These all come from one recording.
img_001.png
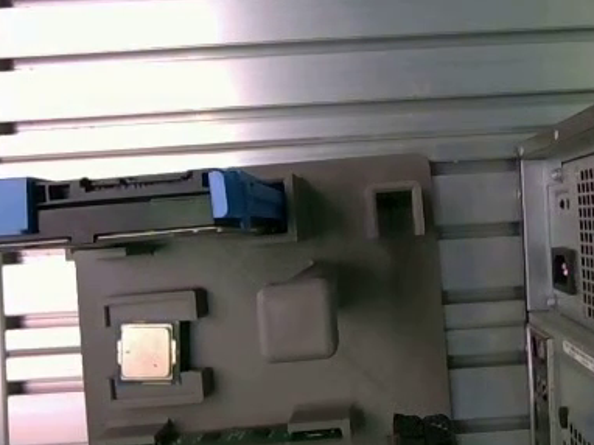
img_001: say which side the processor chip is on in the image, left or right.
Left.
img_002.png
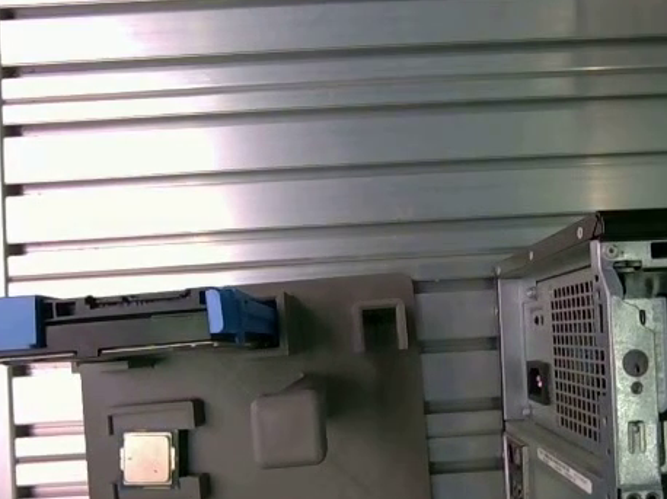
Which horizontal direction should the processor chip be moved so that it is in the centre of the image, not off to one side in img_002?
Right.
